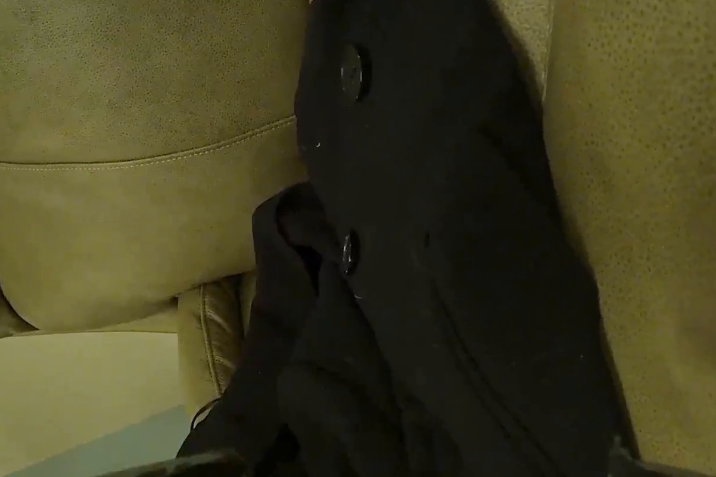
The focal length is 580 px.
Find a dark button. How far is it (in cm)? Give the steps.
Position in the image: (354, 58)
Edge pixels: (354, 44), (354, 102)
Apparent span = 102 - 44 = 58 px
Physical span: about 2.3 cm
Depth = focal length * physical span / apparent span = 580 * 2.3 / 58 = 23.0 cm
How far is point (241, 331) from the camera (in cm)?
53.1
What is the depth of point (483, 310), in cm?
18.7
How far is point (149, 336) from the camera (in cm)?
135.3
